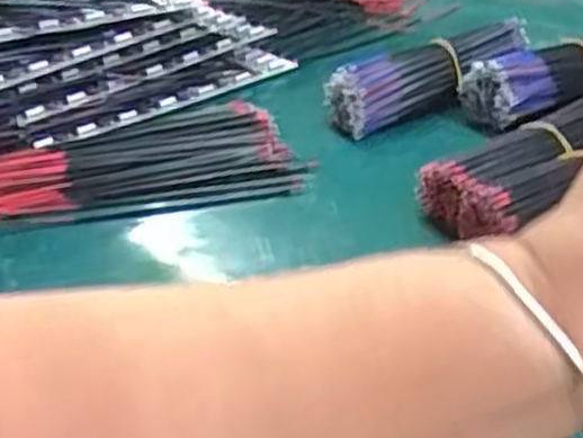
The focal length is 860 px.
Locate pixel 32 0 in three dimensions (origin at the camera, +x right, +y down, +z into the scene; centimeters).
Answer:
(-20.7, -17.4, 66.8)

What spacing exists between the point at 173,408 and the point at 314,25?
1.944 ft

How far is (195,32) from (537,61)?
10.97 inches

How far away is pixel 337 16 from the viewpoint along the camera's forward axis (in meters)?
0.787

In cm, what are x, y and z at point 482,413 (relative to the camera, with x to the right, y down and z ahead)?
(5.4, 5.5, 25.2)

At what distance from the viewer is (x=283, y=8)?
2.503 feet

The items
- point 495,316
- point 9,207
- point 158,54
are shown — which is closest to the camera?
point 495,316

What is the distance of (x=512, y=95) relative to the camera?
57.7cm

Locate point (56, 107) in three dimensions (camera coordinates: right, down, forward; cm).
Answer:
(-18.0, -8.6, 64.9)

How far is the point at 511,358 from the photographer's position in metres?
0.245

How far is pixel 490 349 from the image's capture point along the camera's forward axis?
24.2 cm

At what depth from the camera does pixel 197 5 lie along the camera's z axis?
694 mm

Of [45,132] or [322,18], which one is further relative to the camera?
[322,18]

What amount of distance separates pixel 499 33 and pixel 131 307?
1.493ft

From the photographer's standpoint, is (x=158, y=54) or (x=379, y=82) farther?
(x=158, y=54)

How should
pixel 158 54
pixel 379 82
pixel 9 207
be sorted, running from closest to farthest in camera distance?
pixel 9 207 < pixel 379 82 < pixel 158 54

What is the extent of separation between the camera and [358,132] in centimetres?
60.7

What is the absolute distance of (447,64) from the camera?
620 millimetres

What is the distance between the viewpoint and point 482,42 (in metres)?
0.634

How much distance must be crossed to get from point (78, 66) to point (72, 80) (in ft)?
0.037

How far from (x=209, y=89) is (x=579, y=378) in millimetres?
505

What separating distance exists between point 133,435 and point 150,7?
490 mm

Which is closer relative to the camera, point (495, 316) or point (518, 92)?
point (495, 316)
